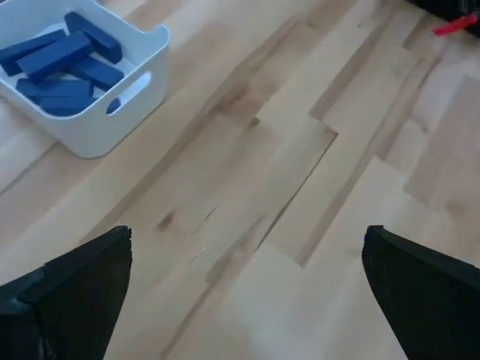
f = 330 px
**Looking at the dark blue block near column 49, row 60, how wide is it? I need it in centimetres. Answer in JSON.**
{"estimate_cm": 2.9}

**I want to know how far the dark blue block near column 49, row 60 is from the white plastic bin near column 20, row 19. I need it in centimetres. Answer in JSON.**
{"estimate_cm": 7.1}

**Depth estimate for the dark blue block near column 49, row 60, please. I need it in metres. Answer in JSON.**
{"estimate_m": 0.334}

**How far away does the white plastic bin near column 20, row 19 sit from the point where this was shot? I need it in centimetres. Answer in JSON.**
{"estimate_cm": 35.4}

